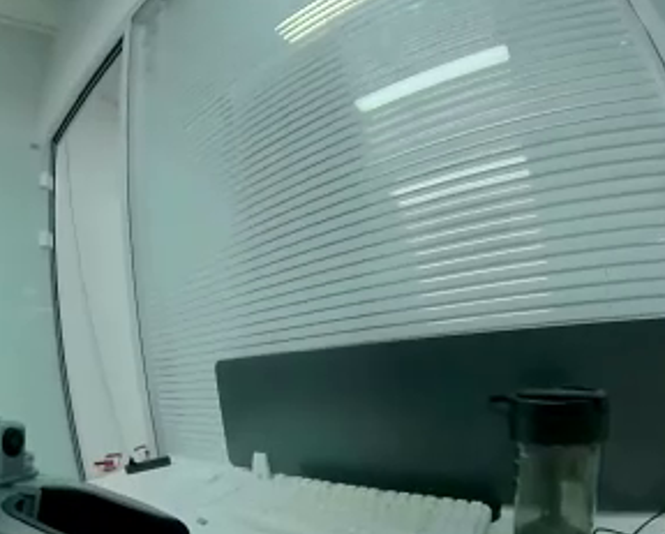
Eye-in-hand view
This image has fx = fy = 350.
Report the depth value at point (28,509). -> 111 mm
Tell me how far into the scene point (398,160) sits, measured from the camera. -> 592 mm
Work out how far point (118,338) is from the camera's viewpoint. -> 1324 mm
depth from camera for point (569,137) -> 456 mm
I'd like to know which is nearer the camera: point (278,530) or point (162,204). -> point (278,530)
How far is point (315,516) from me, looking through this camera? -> 386 mm
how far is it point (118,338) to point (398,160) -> 1337 mm
